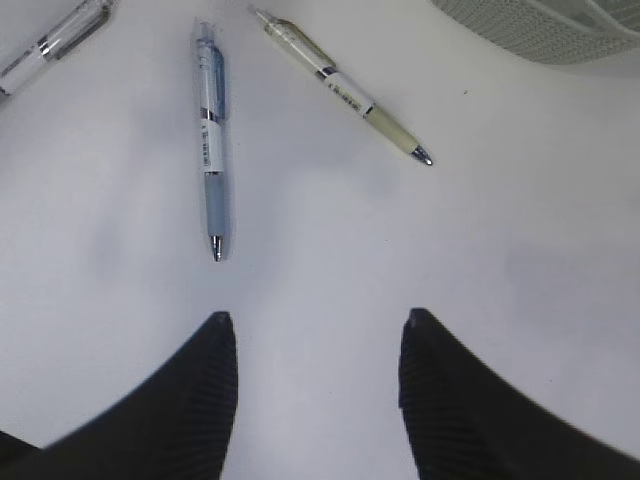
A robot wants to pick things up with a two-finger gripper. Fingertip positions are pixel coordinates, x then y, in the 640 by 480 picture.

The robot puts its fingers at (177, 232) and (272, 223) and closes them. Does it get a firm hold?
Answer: No

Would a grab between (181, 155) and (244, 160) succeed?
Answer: Yes

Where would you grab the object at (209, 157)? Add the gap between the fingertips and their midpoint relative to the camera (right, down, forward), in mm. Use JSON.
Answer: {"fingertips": [[185, 142], [240, 140]], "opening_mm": 34, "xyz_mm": [-68, -50, 310]}

